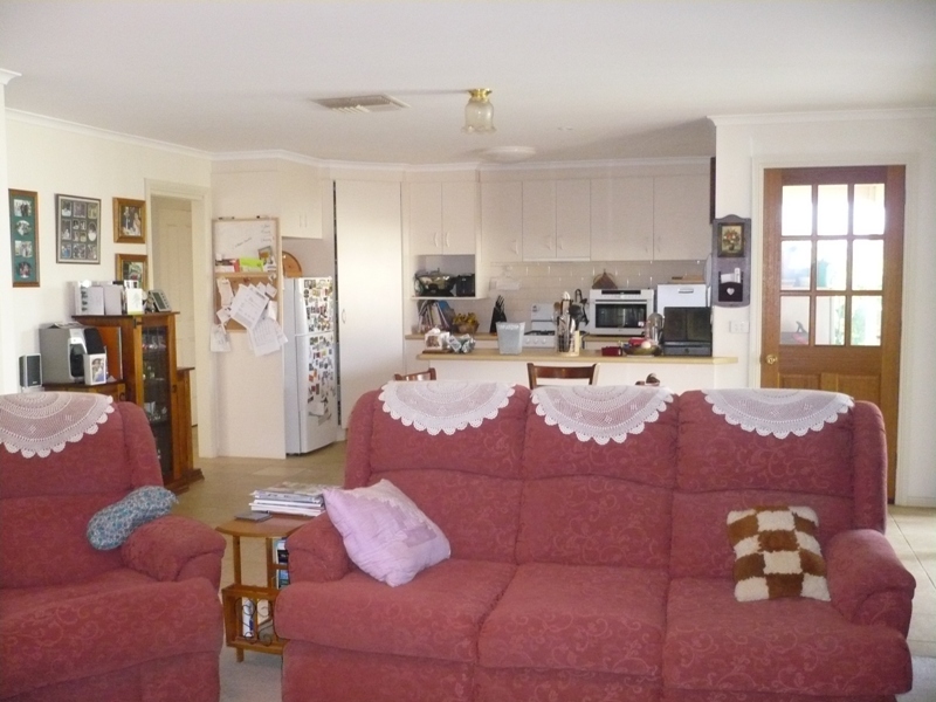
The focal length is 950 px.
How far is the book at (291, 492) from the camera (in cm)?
381.3
